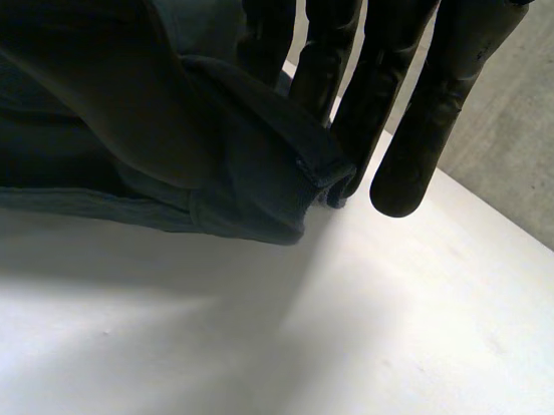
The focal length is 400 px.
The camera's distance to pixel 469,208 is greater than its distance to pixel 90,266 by 342 millimeters.
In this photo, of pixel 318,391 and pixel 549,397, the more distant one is pixel 549,397.
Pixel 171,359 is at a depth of 172 millimeters.
